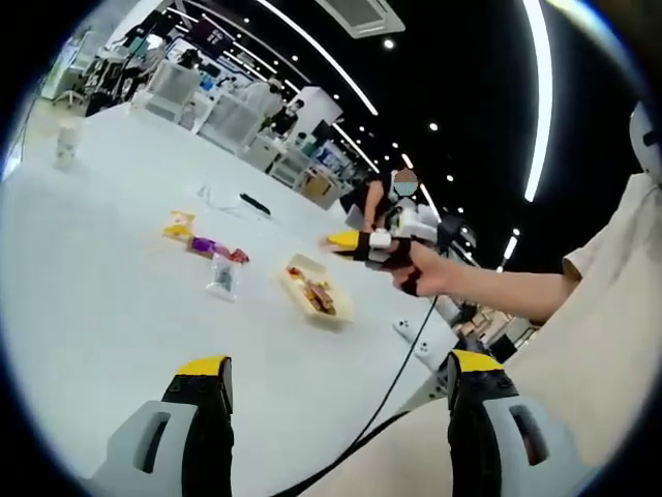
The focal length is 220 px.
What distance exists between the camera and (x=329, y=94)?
15.258ft

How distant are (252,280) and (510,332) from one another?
259.70 inches

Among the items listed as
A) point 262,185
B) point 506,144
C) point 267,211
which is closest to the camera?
point 267,211

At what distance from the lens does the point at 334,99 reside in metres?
4.746

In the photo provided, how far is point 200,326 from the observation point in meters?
0.238

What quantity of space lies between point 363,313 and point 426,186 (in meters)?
5.239

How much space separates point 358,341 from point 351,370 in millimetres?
114

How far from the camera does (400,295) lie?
3.940 ft

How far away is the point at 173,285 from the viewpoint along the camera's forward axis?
0.806 ft

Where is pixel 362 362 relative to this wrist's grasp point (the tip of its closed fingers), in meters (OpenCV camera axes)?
(0.061, 0.190, 0.316)

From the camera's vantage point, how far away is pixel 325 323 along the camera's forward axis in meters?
0.465

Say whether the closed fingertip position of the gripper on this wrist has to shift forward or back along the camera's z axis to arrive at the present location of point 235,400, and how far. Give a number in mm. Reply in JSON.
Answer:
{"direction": "forward", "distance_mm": 71}

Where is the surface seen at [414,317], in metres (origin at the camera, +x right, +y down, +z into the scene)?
(0.401, 0.325, 1.044)

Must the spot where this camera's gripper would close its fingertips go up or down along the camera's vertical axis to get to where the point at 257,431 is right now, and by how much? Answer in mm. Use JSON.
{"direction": "down", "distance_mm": 152}

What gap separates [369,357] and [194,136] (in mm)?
1097

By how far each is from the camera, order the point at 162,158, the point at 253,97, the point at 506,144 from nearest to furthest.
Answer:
the point at 162,158 → the point at 253,97 → the point at 506,144

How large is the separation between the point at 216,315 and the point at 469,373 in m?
0.307

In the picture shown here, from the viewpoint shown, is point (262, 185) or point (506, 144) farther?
point (506, 144)

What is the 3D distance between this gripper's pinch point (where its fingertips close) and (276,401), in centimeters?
19.4

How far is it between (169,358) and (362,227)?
1.694m

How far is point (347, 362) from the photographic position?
0.405 metres

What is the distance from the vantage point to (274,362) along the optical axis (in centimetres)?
28.6

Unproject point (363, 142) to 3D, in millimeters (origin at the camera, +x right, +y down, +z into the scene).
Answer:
(710, -2869, 5113)

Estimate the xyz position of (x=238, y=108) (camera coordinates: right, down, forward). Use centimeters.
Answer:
(-73.3, -109.3, 126.2)

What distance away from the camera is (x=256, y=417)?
19.3 cm

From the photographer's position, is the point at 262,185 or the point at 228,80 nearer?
the point at 262,185

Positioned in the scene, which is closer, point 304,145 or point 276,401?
point 276,401
